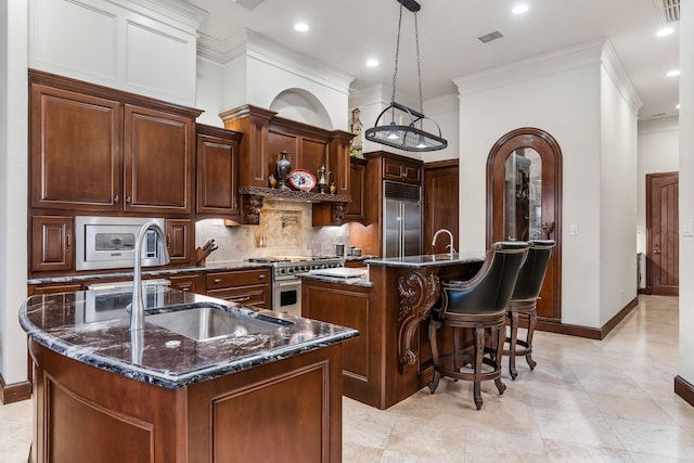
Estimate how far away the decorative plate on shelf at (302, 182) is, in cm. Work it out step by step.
Edge pixels: (288, 180), (316, 180)
Actual span ≈ 34.7 cm
Apparent span = 316 - 288 = 28 px
Focal length ≈ 400 px
Distance = focal length * actual span / apparent span = 400 * 34.7 / 28 = 495.7 cm
